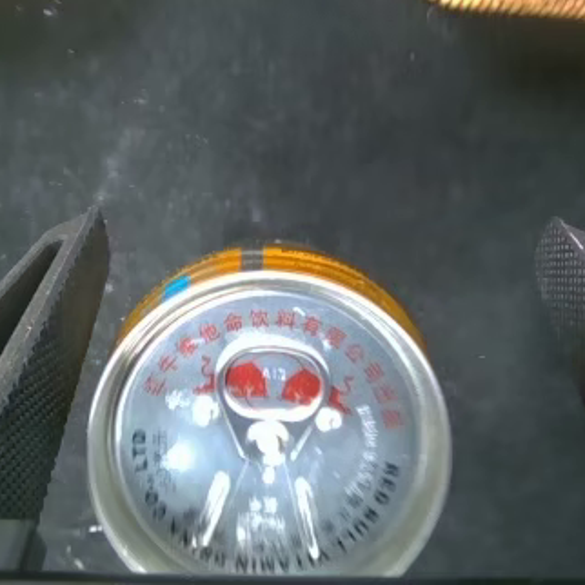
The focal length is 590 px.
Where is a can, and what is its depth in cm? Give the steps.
Position in the image: (271, 431)
Endpoints: (92, 407), (446, 412)
Span in pixels = √((446 − 92)² + (412 − 407)²) = 354 px
Actual span ≈ 5.7 cm
Distance = focal length × actual span ÷ span in pixels = 590 × 5.7 ÷ 354 = 9.5 cm
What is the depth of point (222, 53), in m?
0.178
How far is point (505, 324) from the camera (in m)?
0.184
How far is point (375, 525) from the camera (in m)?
0.095
